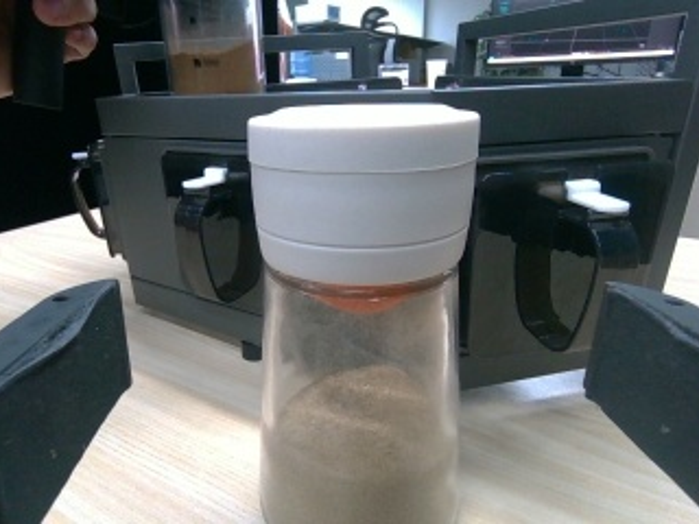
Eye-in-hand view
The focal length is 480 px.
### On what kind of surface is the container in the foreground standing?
A light wood-grain tabletop.

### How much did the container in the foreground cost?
The price of the container cannot be determined from the photo.

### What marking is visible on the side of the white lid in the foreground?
Thin horizontal lines run around the side of the lid.

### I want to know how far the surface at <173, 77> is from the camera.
Roughly 28.4cm.

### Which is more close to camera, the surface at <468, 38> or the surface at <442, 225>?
The surface at <442, 225>.

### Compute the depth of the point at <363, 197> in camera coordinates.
Roughly 10.3cm.

